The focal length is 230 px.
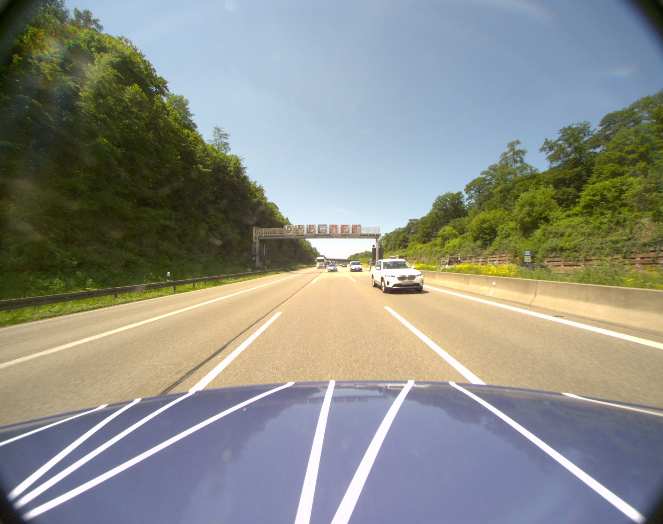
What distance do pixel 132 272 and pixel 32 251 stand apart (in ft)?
15.4

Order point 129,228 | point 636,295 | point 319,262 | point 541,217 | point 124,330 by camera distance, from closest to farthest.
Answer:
point 636,295 → point 124,330 → point 129,228 → point 541,217 → point 319,262

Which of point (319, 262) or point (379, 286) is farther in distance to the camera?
point (319, 262)

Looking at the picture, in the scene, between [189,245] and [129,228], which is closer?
[129,228]

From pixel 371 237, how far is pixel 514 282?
3127 centimetres

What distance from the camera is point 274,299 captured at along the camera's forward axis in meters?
11.2

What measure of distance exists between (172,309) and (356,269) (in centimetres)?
3233

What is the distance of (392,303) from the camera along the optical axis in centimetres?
911

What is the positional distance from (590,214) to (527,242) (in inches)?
327

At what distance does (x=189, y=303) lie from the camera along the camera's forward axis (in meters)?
10.7

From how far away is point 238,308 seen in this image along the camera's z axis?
928 centimetres

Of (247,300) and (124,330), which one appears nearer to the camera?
(124,330)

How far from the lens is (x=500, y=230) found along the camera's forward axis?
43.6 metres

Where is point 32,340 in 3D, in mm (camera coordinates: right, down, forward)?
(-7557, 1897, 5854)

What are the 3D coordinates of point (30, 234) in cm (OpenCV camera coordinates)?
(-1795, -176, 1383)

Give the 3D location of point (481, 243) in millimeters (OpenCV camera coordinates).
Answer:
(29791, -4156, 46657)

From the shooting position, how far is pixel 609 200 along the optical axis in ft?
89.0

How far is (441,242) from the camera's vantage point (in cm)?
6511

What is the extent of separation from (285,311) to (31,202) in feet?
68.7

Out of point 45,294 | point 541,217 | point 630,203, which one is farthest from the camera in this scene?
point 541,217

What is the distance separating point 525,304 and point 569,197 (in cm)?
6704

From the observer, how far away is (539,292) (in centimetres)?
697

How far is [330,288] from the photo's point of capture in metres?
15.1
